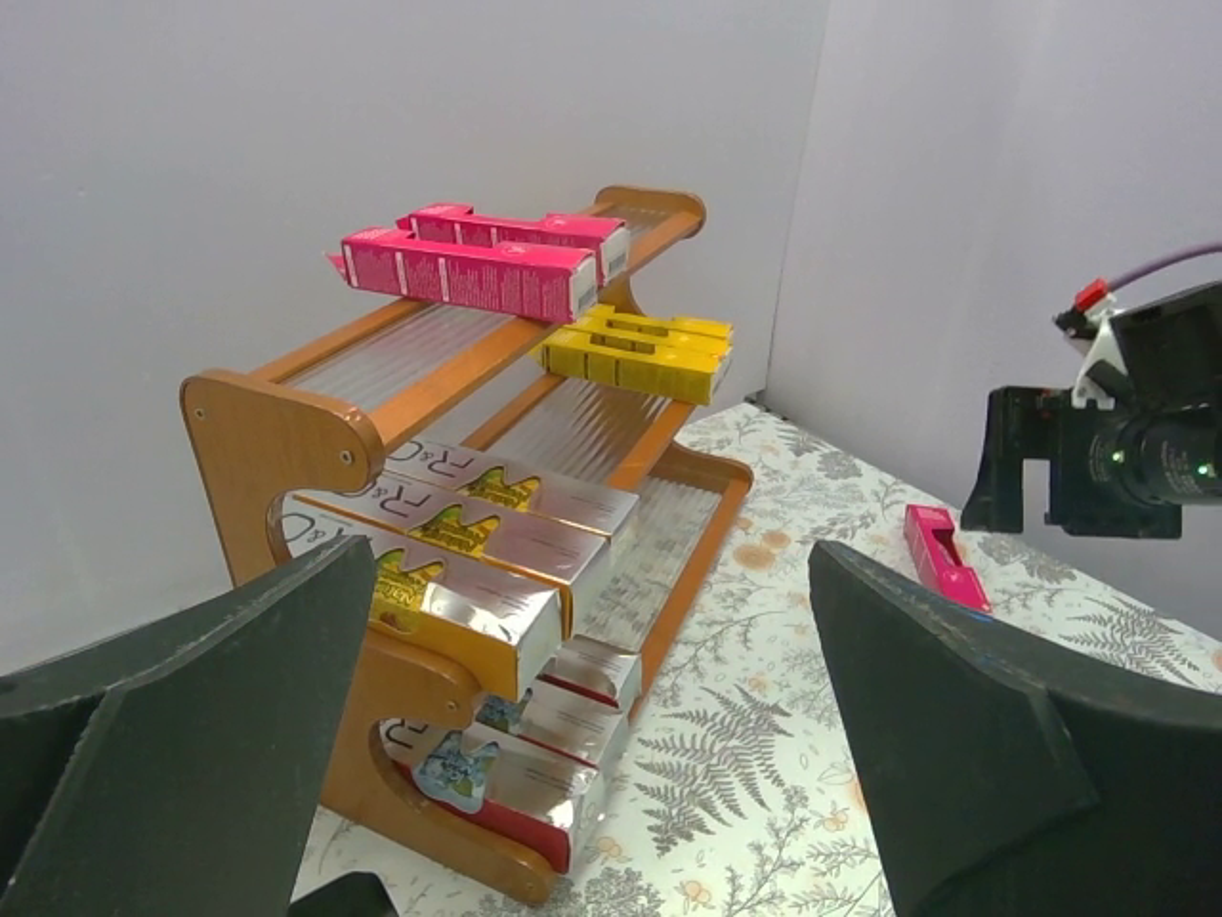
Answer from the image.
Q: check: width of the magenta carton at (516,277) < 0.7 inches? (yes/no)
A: No
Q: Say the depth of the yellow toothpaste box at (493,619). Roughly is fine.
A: 36 centimetres
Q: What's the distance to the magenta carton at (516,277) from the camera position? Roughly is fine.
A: 43 centimetres
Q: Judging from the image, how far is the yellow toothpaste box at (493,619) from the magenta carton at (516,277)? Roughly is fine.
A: 20 centimetres
